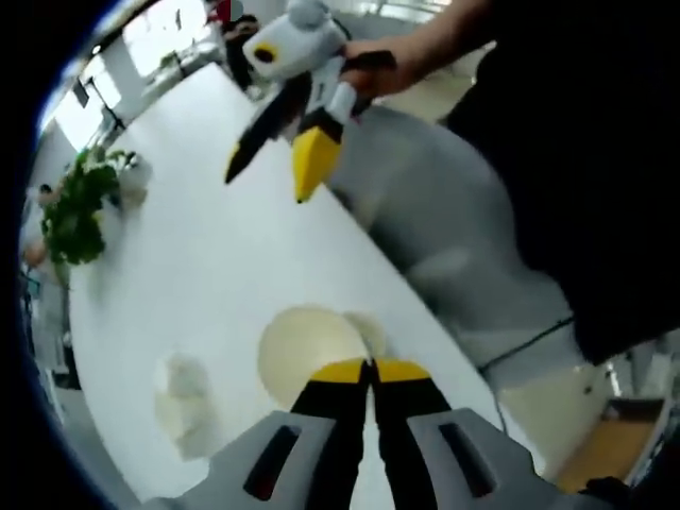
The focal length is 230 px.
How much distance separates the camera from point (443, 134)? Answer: 22.5 centimetres.
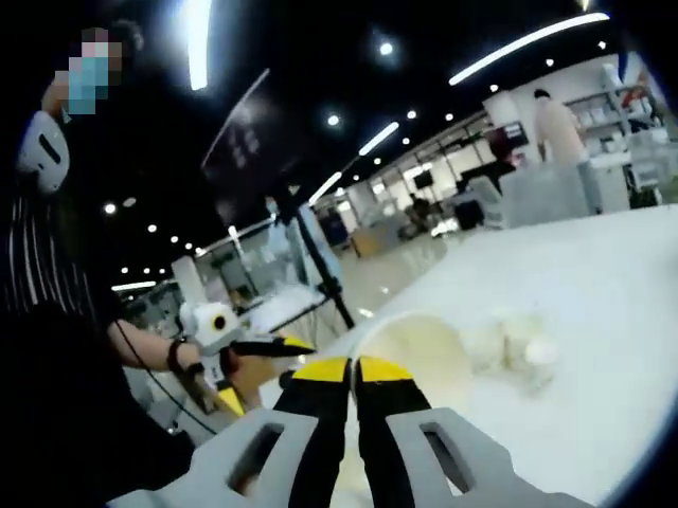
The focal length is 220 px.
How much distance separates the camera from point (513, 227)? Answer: 88.7 centimetres.
